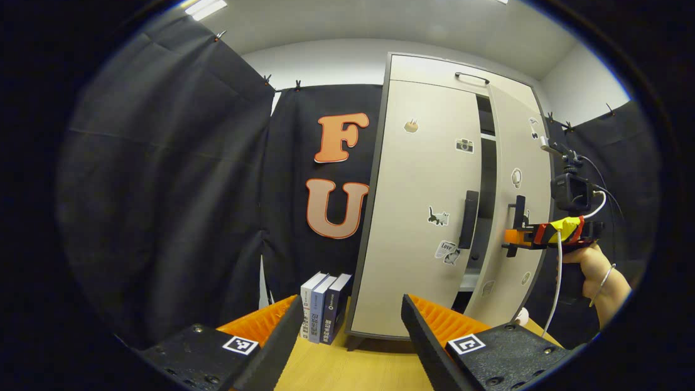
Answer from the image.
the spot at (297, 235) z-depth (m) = 1.072
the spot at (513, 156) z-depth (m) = 0.337
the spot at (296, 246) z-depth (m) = 1.071
